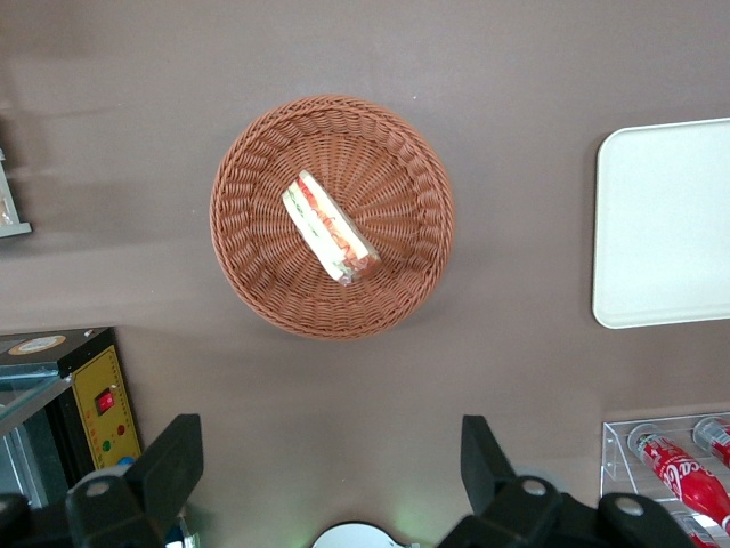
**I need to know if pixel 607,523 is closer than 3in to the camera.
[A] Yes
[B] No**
B

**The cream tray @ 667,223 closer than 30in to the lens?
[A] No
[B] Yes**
B

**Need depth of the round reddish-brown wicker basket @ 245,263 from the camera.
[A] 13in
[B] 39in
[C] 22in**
C

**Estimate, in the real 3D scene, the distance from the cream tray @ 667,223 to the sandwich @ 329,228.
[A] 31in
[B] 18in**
B

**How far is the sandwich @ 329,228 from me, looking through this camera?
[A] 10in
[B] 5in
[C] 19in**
C

